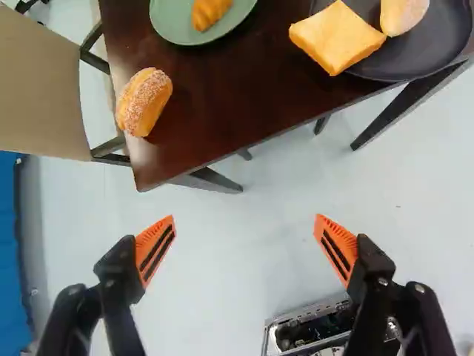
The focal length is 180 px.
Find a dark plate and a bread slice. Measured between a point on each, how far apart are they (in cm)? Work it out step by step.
Dark plate: at (410, 55), depth ≈ 27.3 cm
Bread slice: at (335, 36), depth ≈ 27.3 cm
Offset across the image ≈ 12.7 cm
Depth offset = 27.3 - 27.3 = 0.0 cm
Straight-line distance = √(offset across the image² + depth offset²) = √(12.7² + 0.0²) = 12.7 cm
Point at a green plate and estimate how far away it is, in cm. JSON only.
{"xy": [170, 15], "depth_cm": 37.6}
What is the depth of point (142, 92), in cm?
31.5
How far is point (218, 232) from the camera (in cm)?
106.6
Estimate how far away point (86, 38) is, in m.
0.658
